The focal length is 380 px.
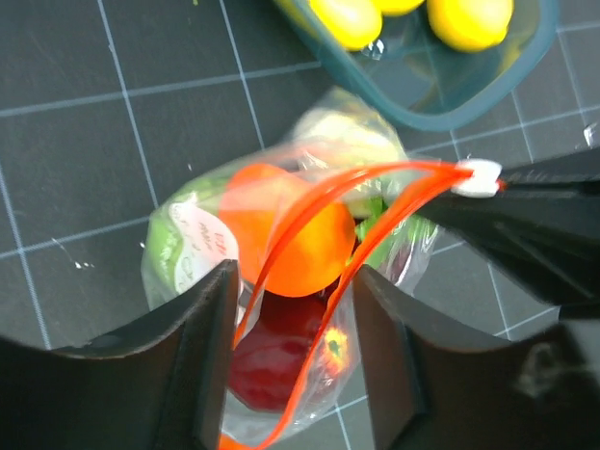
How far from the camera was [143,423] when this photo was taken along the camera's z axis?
6.1 cm

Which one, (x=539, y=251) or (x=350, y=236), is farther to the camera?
(x=350, y=236)

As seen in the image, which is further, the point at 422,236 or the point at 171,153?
the point at 171,153

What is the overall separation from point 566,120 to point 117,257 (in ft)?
1.756

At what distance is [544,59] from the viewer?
18.35 inches

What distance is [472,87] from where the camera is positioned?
0.428 meters

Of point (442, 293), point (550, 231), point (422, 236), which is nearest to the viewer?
point (550, 231)

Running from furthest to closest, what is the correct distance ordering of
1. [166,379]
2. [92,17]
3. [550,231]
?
[92,17] > [550,231] > [166,379]

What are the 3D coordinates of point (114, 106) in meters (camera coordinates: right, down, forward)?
(-0.157, -0.100, 0.319)

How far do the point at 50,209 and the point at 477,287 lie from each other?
413 millimetres

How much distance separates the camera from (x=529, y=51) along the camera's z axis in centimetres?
35.4

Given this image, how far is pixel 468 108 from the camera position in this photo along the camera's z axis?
1.079 ft

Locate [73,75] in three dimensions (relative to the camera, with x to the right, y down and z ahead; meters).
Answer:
(-0.187, -0.124, 0.312)

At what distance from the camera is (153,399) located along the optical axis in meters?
0.061

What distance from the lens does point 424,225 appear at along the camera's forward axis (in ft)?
0.576

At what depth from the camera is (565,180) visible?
0.129 meters

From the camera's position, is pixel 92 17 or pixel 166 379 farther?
pixel 92 17

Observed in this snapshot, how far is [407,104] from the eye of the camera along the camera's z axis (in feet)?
1.321

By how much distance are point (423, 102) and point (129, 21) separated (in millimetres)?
297

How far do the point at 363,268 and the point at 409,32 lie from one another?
0.371m

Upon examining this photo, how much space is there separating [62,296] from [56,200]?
76mm

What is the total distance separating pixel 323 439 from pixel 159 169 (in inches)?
11.18

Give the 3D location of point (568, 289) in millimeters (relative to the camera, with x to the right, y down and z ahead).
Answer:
(107, 26, 148)
